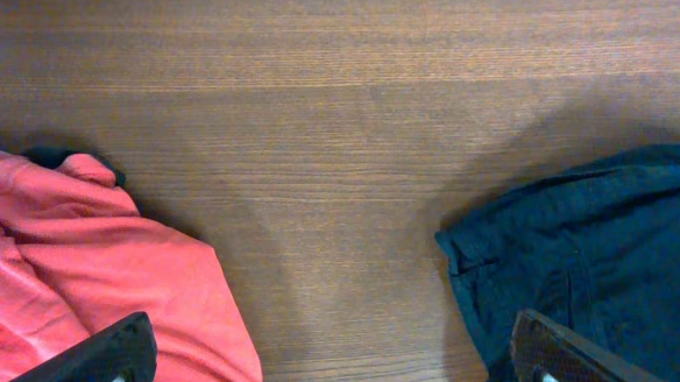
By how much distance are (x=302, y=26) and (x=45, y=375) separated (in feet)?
1.10

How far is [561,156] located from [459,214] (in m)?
0.11

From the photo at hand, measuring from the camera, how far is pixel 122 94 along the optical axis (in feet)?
1.12

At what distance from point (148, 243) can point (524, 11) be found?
377 millimetres

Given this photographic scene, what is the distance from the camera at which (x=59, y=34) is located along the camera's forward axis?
1.137 feet

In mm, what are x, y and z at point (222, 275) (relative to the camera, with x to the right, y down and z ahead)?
(-96, 69, 308)

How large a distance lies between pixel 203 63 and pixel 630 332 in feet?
1.45

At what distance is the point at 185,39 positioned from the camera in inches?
13.61

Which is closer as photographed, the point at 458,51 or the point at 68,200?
the point at 68,200

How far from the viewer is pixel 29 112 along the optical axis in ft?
1.12

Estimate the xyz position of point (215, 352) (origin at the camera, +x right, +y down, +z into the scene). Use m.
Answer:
(-0.096, 0.125, 0.289)

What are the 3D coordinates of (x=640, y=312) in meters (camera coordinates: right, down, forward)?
(0.256, 0.104, 0.318)

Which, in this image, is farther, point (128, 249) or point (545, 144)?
point (545, 144)

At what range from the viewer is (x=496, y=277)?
1.071 ft

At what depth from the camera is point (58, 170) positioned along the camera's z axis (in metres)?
0.30

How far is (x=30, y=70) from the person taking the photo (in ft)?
1.13

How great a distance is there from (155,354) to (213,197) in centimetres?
25.4

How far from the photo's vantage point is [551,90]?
34.0 cm

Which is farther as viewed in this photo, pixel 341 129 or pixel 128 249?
pixel 341 129

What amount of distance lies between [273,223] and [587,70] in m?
0.31

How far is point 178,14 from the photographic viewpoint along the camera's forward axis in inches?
13.66
